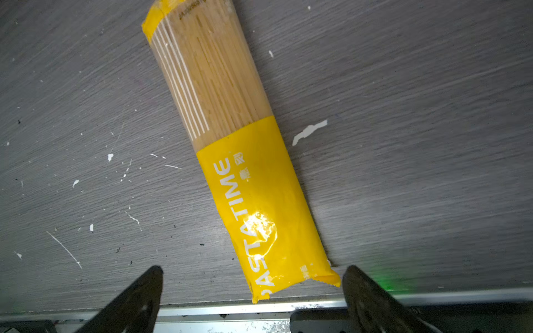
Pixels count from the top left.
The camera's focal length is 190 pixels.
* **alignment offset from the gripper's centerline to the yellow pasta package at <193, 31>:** left 5.2 centimetres, then up 11.2 centimetres
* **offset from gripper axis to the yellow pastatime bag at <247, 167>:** left 1.0 centimetres, then up 2.1 centimetres
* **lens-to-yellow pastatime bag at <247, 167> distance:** 15.1 centimetres
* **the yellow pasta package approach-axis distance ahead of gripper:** 11.4 centimetres
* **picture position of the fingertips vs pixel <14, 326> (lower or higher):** higher
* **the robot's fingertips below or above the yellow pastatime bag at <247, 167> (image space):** below
